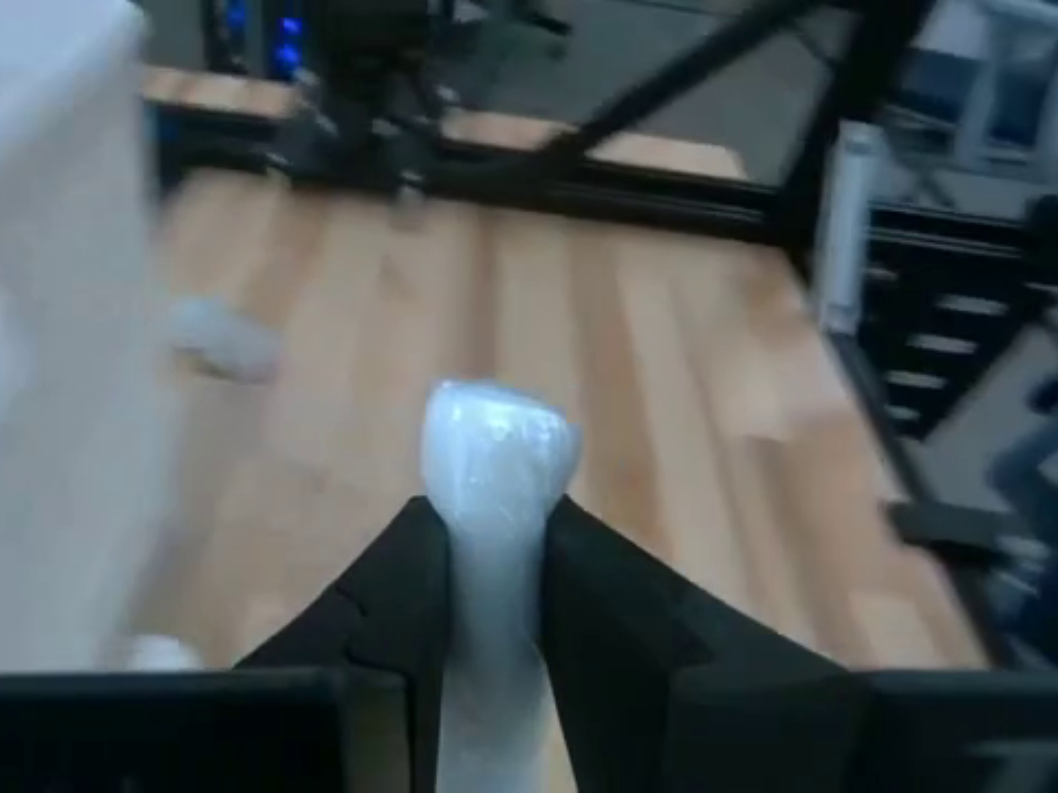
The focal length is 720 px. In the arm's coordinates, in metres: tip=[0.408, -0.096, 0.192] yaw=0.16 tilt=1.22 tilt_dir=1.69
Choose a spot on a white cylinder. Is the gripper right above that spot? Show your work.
White cylinder: at (497, 450)
Going straight down, the gripper lands at: (497, 527)
Offset right in the picture ≈ -0.003 m
Offset up in the picture ≈ -0.002 m
Picture right, in the arm's axes = (cos(yaw), sin(yaw)) = (cos(0.16), sin(0.16)) = (0.987, 0.159)
Picture up, in the arm's axes = (-sin(yaw), cos(yaw)) = (-0.159, 0.987)
Move = offset right · picture right + offset up · picture up = -0.003 · (0.987, 0.159) + (-0.002) · (-0.159, 0.987) = (-0.003, -0.002) m
Goal = tip + move = (0.408, -0.096) + (-0.003, -0.002) = (0.405, -0.098) m
Distance to move = √((-0.003)² + (-0.002)²) = 0.004 m
Lined up (within 0.02 m)? 0.004 < 0.02, so yes
